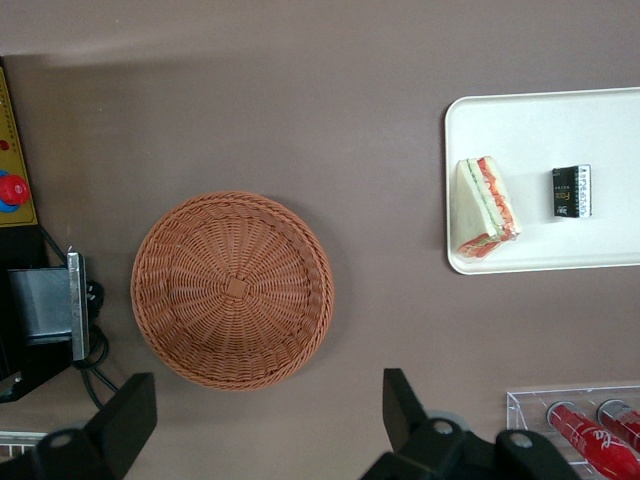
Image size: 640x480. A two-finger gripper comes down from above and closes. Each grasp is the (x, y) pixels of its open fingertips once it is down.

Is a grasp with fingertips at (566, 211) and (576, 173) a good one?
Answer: No

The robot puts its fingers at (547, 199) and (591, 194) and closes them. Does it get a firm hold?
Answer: Yes

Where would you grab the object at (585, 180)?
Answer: [[568, 162], [568, 220]]

